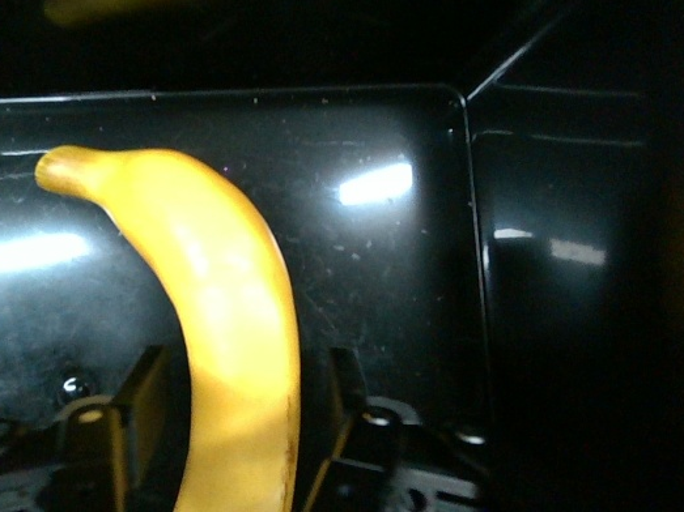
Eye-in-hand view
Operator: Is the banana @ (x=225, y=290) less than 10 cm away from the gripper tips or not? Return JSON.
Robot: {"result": true}
